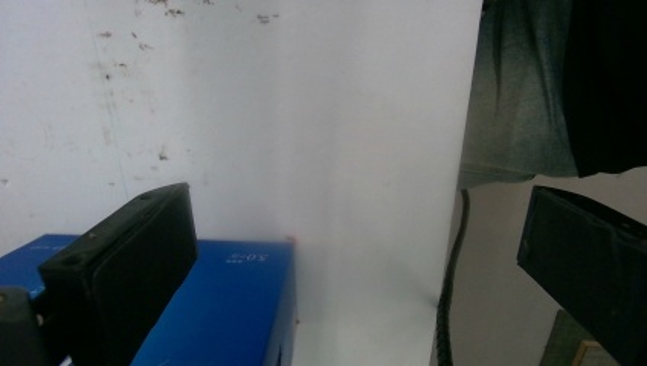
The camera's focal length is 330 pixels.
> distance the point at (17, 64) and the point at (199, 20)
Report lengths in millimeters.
They're about 158 mm apart.
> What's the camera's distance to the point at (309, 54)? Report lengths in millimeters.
Looks like 259 mm.
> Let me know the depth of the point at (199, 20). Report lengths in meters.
Around 0.253 m.
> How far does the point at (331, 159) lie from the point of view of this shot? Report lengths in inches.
About 11.2 in from the camera.
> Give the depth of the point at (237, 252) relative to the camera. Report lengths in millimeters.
296 mm from the camera.
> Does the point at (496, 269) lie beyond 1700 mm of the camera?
no
